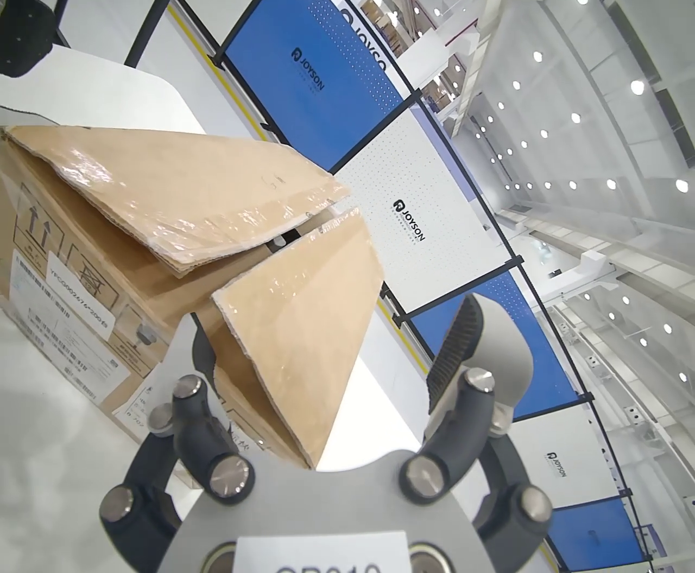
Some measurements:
Depth reading at the surface at column 320, row 7, in m?
1.86
What's the z-distance of the surface at column 174, row 34 from the camera, in m?
1.94
Could you figure out which of the surface at column 73, row 514 and the surface at column 410, row 179 is farther away?
surface at column 410, row 179
Is the surface at column 491, row 243 located more distant from the camera compared to the surface at column 251, row 386? Answer yes or no.
Yes.
For this image, determine the depth of the surface at column 252, row 275. Report lengths in m.
0.16
What is the Euclidean distance between the surface at column 410, row 179 and the surface at column 73, row 514, in m?
2.35
